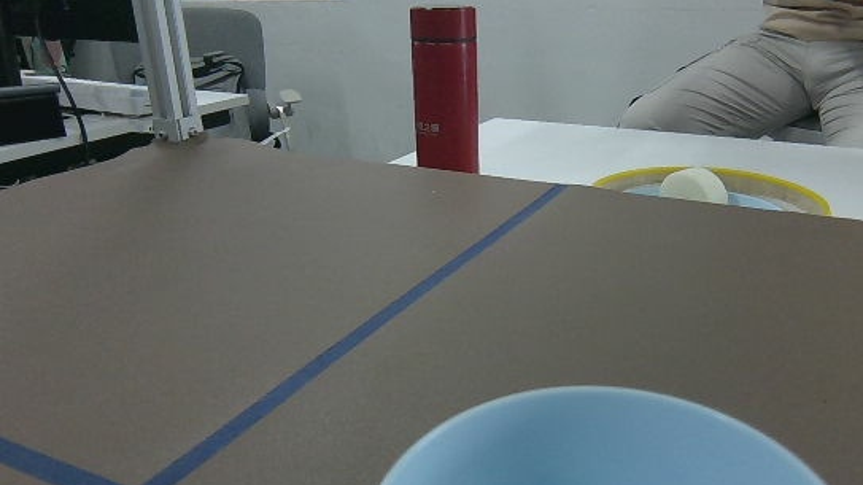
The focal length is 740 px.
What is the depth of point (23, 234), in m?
0.486
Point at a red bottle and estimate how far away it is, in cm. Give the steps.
Position in the image: (442, 34)
Edge pixels: (413, 90), (475, 89)
Size in pixels = √((475 - 413)² + (90 - 89)²) = 62 px
Physical size ≈ 6.0 cm
Depth = focal length × physical size / size in pixels = 740 × 6.0 / 62 = 71.6 cm
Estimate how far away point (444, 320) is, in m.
0.369
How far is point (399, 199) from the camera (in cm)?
54.9
